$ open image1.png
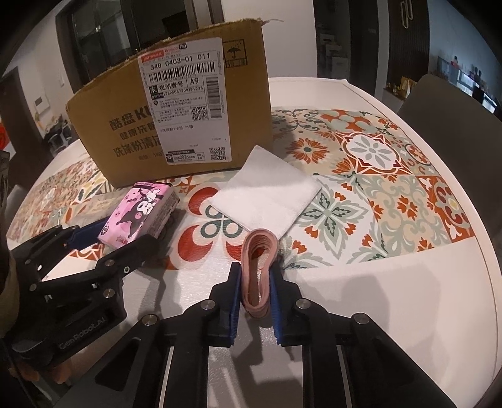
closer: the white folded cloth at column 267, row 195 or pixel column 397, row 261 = pixel column 397, row 261
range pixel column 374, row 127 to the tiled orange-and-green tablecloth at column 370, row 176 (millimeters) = 140
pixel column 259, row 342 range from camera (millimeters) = 103
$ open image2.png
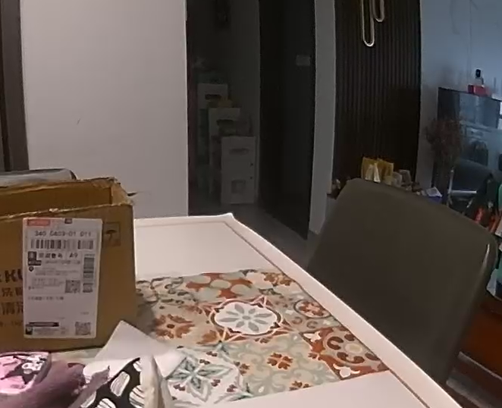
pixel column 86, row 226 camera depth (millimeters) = 406
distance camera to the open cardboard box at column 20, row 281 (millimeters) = 392
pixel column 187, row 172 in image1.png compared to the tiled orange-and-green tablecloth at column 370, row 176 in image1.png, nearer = tiled orange-and-green tablecloth at column 370, row 176 in image1.png
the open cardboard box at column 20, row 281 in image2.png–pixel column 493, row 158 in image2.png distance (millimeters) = 3564
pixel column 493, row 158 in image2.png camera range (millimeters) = 3239
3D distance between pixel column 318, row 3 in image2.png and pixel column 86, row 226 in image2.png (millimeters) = 2815
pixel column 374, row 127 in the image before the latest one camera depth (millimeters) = 247
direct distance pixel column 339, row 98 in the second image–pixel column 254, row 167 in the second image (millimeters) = 1325
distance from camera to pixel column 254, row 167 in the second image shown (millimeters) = 3926
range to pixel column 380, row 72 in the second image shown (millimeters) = 2802
